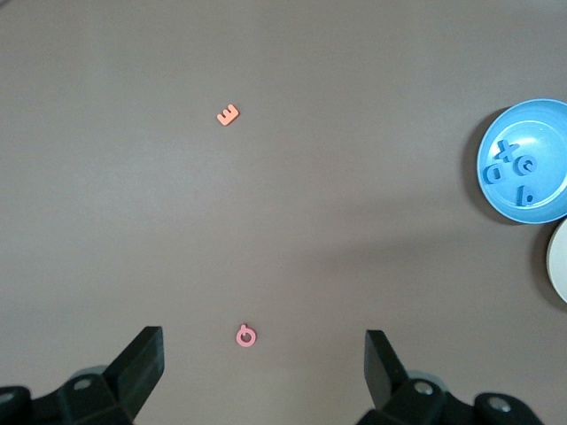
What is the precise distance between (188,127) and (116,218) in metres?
0.193

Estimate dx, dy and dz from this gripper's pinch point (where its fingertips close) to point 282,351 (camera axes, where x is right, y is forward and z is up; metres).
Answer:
(0.003, 0.425, -0.170)

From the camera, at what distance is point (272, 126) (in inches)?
21.98

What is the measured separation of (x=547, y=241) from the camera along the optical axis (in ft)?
1.904

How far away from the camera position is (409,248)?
57.8 cm

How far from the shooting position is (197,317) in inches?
22.96

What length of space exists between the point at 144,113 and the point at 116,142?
0.067 m

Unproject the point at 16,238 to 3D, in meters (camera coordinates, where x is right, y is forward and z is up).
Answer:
(-0.451, 0.568, -0.037)

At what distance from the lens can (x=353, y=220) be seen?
573mm

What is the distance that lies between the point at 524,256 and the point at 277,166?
17.58 inches

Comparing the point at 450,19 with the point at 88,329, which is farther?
the point at 88,329

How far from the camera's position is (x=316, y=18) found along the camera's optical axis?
54.5cm

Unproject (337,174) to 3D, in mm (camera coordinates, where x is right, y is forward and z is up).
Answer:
(84, 566, 68)

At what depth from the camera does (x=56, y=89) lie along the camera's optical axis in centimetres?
54.9

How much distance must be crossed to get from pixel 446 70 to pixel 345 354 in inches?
19.83

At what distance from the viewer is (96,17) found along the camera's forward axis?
54.1cm

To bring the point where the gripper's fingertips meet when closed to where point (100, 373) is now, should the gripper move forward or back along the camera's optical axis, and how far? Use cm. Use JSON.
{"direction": "back", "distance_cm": 5.1}

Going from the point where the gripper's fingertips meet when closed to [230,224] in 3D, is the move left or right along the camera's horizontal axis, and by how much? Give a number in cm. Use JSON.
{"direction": "left", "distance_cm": 8.2}

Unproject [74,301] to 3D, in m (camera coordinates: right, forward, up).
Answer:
(-0.359, 0.578, -0.145)

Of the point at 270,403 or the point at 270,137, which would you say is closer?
the point at 270,137

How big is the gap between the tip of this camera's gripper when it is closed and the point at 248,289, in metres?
0.424

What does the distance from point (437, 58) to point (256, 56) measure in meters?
0.293

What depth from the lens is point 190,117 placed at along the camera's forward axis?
0.556 meters

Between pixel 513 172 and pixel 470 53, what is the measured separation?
0.206 metres
